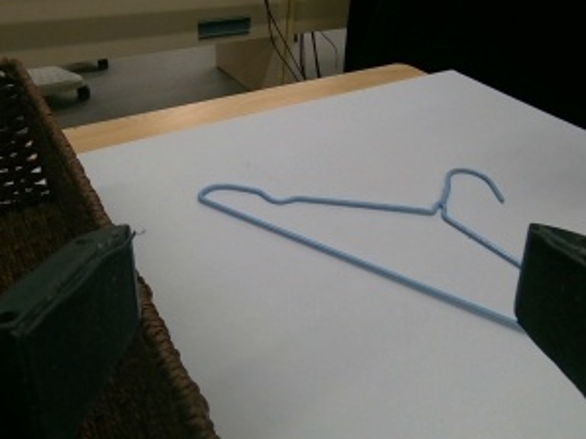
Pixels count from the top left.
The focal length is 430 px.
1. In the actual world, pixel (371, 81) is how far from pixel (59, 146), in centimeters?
About 55.1 centimeters
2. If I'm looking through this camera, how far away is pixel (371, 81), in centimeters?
About 67.1 centimeters
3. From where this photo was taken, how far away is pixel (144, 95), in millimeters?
About 1801 millimeters
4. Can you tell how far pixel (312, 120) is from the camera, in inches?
About 20.4 inches
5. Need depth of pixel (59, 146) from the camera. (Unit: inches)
About 8.2 inches
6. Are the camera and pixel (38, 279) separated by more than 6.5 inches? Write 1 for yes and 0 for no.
0
